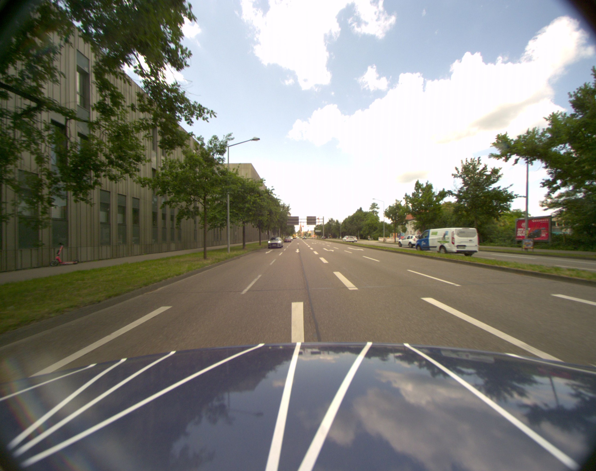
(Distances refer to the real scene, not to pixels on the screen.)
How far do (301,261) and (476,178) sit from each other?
71.4 feet

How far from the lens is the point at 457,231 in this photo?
13.6 metres

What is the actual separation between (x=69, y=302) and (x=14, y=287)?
3824 mm

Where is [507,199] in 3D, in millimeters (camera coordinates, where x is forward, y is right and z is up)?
(21384, 21247, 3961)

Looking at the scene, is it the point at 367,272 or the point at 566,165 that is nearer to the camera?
the point at 367,272

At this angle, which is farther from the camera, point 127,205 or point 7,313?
point 127,205

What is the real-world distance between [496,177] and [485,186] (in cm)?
141

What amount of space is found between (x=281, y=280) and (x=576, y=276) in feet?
29.7

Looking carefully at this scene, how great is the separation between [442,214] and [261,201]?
2963 centimetres

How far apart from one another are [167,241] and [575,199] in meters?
38.3

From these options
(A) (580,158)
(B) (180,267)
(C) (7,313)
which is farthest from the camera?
(A) (580,158)

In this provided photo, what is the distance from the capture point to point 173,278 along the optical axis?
7.99m

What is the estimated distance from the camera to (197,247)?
26.2 meters

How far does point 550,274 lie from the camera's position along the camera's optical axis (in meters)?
6.56

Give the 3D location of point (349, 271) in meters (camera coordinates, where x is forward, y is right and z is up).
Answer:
(9.24, 2.22, -1.48)

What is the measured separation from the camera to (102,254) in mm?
13681

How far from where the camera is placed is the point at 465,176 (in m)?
24.1

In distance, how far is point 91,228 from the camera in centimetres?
1293

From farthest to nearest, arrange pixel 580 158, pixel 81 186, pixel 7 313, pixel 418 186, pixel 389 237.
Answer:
pixel 389 237 → pixel 418 186 → pixel 580 158 → pixel 81 186 → pixel 7 313

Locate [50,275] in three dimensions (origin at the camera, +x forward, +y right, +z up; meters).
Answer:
(9.06, -10.75, -1.65)

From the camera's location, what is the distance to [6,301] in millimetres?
5549

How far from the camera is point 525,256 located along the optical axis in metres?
15.7
